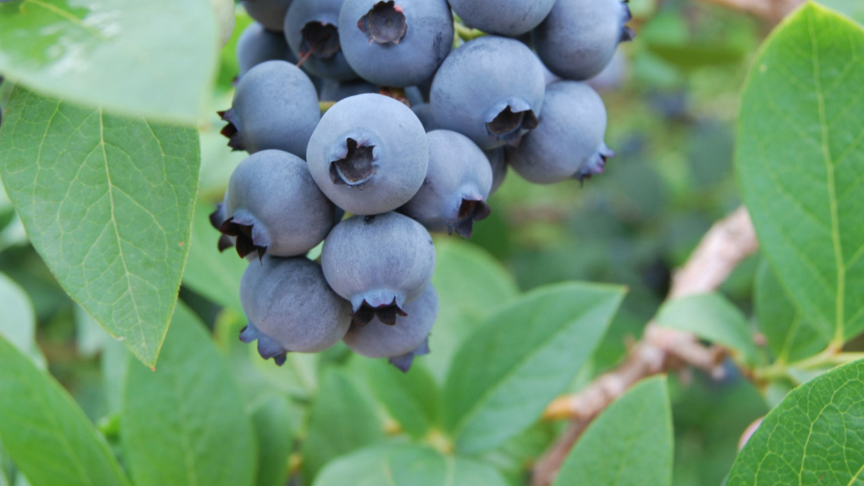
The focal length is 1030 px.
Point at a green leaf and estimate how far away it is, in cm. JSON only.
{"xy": [105, 209], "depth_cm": 13.0}
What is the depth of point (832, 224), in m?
0.180
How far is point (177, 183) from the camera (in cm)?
13.0
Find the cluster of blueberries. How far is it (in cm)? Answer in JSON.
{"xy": [404, 122], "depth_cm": 12.9}
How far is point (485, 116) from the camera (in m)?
0.138
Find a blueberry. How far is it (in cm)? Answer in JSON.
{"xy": [368, 154], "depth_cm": 12.7}
